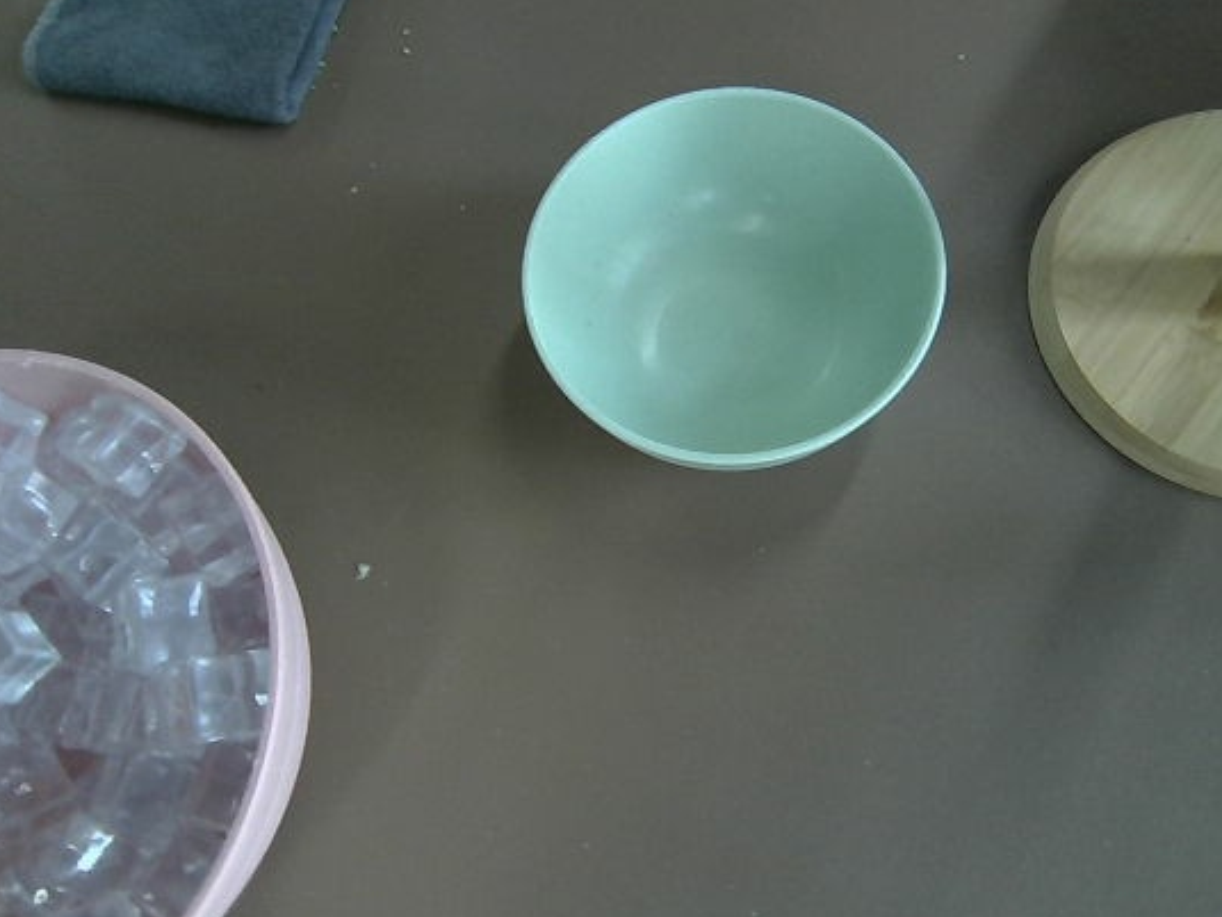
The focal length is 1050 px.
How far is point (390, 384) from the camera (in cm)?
39.6
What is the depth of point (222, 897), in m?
0.27
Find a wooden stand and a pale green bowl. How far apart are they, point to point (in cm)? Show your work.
Wooden stand: pixel (1202, 258), depth ≈ 37.2 cm
Pale green bowl: pixel (737, 261), depth ≈ 38.5 cm
Gap across the image ≈ 16.3 cm
Depth gap = 38.5 - 37.2 = 1.3 cm
Total distance = √(gap across the image² + depth gap²) = √(16.3² + 1.3²) = 16.4 cm
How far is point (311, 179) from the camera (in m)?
0.43
